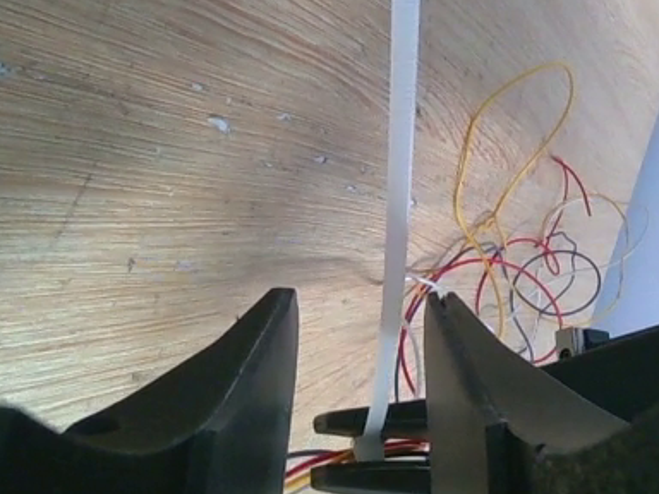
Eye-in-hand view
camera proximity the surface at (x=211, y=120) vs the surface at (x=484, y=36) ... surface at (x=211, y=120)
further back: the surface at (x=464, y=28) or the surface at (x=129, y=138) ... surface at (x=464, y=28)
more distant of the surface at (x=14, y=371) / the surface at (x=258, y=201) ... surface at (x=258, y=201)
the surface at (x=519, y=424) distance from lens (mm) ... 73
